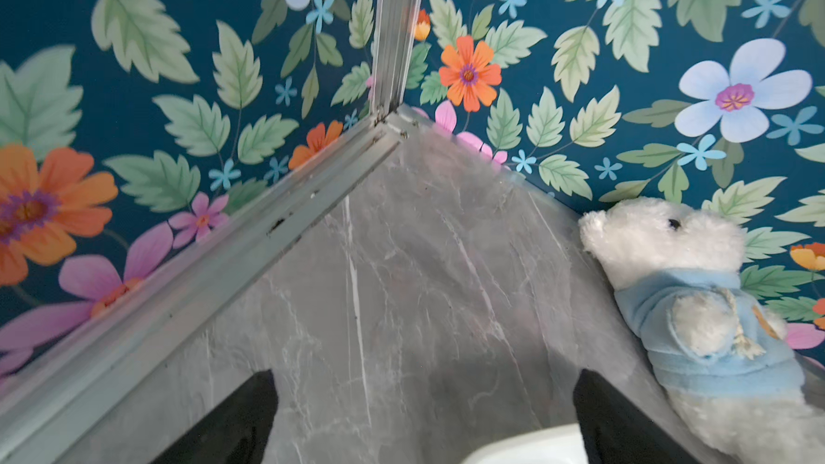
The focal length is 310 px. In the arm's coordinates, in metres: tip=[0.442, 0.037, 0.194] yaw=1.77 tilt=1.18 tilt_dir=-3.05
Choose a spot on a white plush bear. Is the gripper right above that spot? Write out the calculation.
White plush bear: at (686, 295)
Going straight down, the gripper lands at: (373, 445)
Error right in the image: about 0.209 m
Error up in the image: about 0.078 m
Image right, in the arm's axes = (cos(yaw), sin(yaw)) = (cos(1.77), sin(1.77)) = (-0.198, 0.980)
Image up, in the arm's axes = (-sin(yaw), cos(yaw)) = (-0.980, -0.198)
Move = error right * image right + error up * image up = 0.209 * (-0.198, 0.980) + 0.078 * (-0.980, -0.198) = (-0.118, 0.189) m
Target = tip + move = (0.442, 0.037) + (-0.118, 0.189) = (0.324, 0.226) m
Distance to move = sqrt((-0.118)^2 + 0.189^2) = 0.223 m
Lined up (within 0.02 m)? 0.223 >= 0.02, so no
